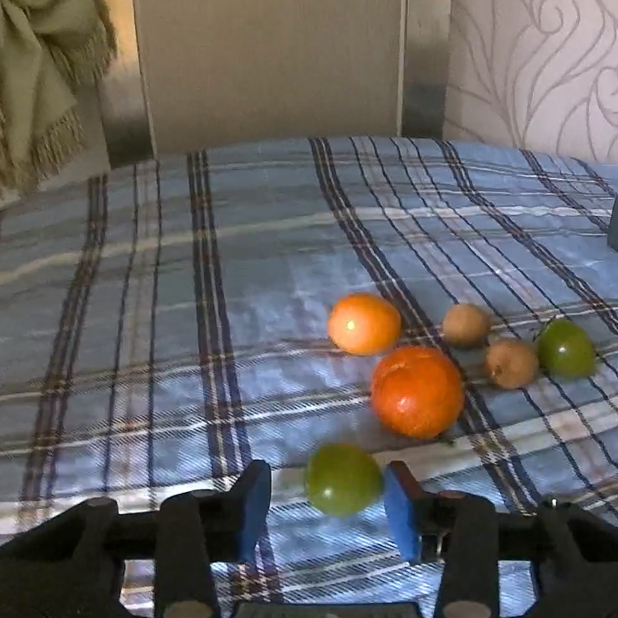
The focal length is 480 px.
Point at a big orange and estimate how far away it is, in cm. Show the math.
Position in the image: (415, 385)
Endpoints: (371, 392), (463, 392)
Apparent span = 463 − 371 = 92 px
True span ≈ 3.8 cm
Distance from the camera = focal length × true span / apparent span = 480 × 3.8 / 92 = 19.8 cm
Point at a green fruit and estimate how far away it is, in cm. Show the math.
Position in the image: (341, 477)
Endpoints: (344, 444), (344, 516)
Apparent span = 516 − 444 = 72 px
True span ≈ 2.5 cm
Distance from the camera = focal length × true span / apparent span = 480 × 2.5 / 72 = 16.7 cm
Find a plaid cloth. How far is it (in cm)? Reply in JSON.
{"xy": [133, 343], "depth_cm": 24.2}
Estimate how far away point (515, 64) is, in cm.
52.1
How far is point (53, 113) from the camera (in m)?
0.342
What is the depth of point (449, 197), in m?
0.385
